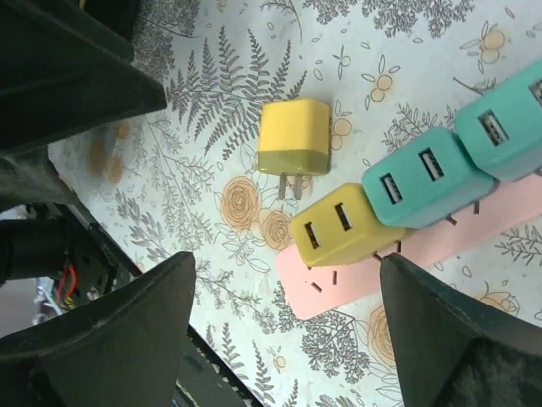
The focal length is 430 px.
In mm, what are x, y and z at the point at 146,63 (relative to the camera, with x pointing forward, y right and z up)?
(405, -115, 130)

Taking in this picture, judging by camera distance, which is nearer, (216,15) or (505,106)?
(505,106)

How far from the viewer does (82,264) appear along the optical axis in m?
0.452

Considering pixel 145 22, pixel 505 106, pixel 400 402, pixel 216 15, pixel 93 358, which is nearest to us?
pixel 93 358

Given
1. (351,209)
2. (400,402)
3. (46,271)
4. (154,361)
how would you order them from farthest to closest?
(46,271) > (400,402) > (351,209) > (154,361)

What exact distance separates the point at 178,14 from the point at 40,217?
0.293m

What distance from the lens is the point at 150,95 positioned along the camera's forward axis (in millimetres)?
200

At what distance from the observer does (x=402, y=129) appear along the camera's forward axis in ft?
0.795

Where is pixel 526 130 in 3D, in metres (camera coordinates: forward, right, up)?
(0.137, 0.084, 0.024)

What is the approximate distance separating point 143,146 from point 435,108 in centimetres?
27.0

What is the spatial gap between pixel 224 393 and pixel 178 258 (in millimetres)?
227

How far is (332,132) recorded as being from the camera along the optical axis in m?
0.272

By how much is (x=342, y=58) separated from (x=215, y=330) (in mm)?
220

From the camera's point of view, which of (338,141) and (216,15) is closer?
(338,141)

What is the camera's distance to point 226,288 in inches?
12.97

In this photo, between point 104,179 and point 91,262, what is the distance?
0.085 meters

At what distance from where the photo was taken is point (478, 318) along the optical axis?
0.085 m

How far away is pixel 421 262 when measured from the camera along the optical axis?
20.4 cm

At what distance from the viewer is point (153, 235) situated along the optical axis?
1.279ft

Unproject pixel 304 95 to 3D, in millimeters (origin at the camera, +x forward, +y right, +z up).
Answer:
(287, 23, 72)

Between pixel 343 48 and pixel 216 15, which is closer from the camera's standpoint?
pixel 343 48

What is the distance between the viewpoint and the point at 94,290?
433mm

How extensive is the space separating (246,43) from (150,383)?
0.273m
